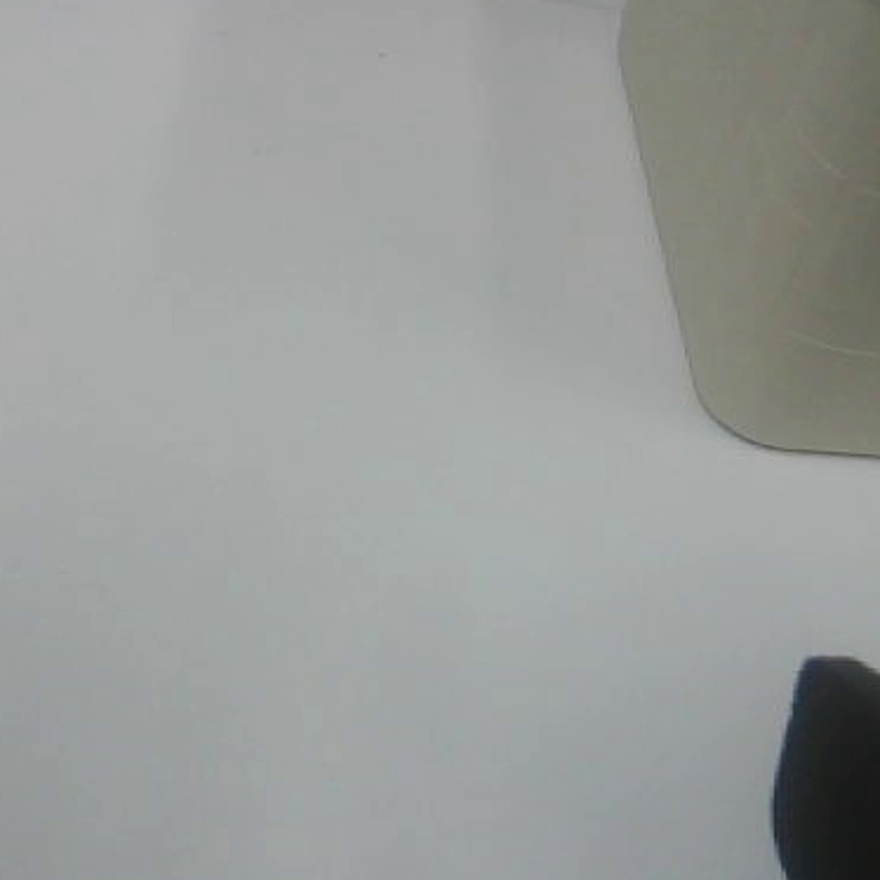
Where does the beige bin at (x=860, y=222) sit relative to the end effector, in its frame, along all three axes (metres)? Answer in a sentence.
The arm brings its fingertips to the beige bin at (x=860, y=222) by translating the gripper 0.172 meters to the right, 0.002 meters up and 0.276 meters forward.
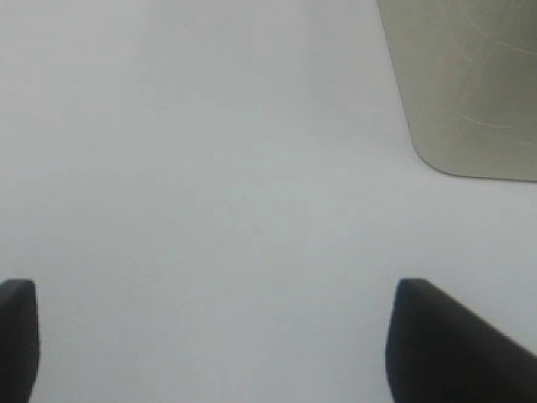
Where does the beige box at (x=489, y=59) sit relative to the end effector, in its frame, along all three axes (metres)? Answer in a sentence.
The arm brings its fingertips to the beige box at (x=489, y=59) by translating the gripper 0.179 meters to the right, 0.001 meters up and 0.275 meters forward.
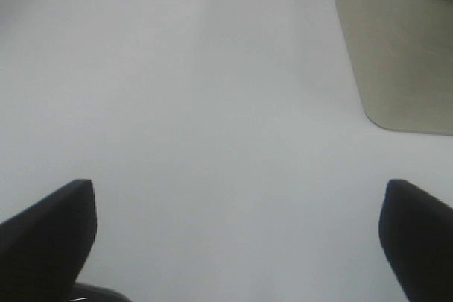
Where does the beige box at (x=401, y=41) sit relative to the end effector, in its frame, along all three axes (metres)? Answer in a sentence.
The arm brings its fingertips to the beige box at (x=401, y=41) by translating the gripper 0.174 meters to the right, 0.001 meters up and 0.281 meters forward.
